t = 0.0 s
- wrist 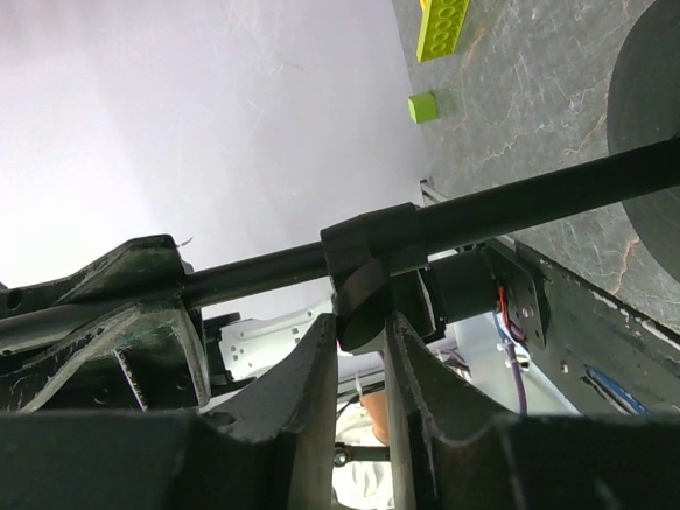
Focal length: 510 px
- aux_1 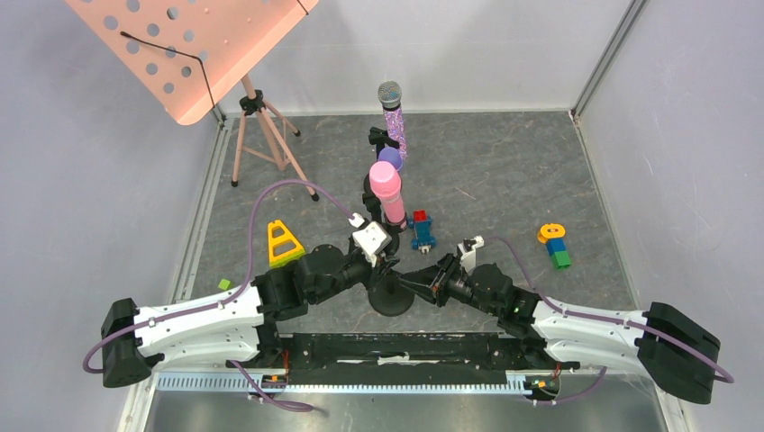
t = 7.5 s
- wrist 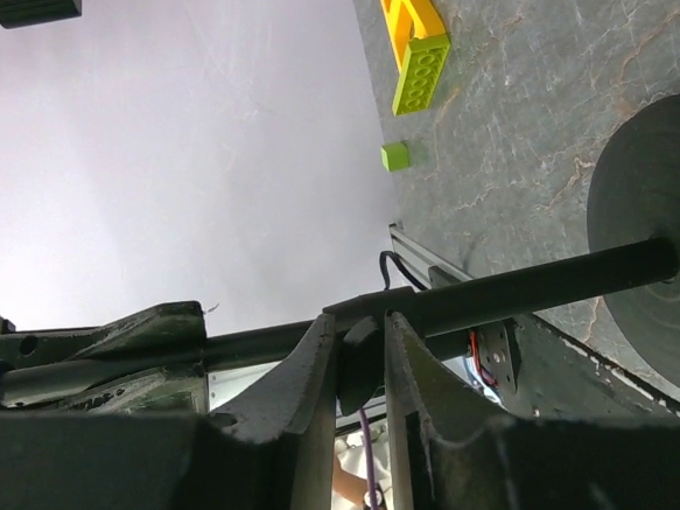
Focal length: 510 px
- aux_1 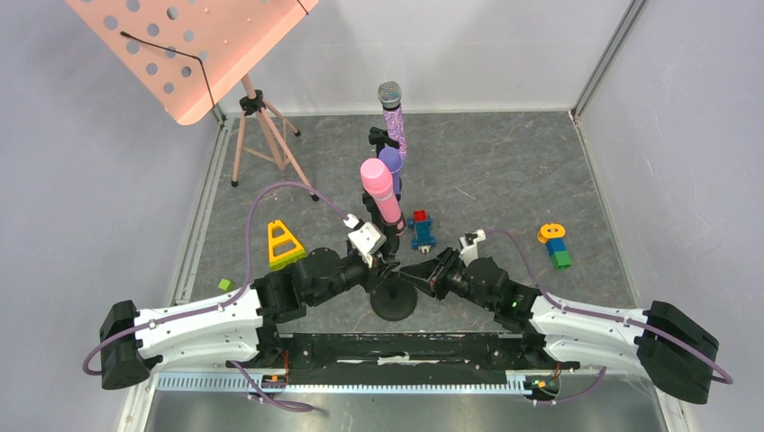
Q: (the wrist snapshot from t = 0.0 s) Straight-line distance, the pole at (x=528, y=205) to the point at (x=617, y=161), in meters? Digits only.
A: 0.036
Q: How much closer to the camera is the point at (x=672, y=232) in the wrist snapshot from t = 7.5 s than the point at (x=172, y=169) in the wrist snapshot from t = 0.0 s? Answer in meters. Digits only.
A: 0.558
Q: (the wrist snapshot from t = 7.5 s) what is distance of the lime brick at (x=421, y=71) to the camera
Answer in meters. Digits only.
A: 0.408
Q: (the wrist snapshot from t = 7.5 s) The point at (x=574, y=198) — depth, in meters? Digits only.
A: 0.266
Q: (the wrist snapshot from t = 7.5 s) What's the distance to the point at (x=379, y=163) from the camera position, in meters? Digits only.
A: 0.756
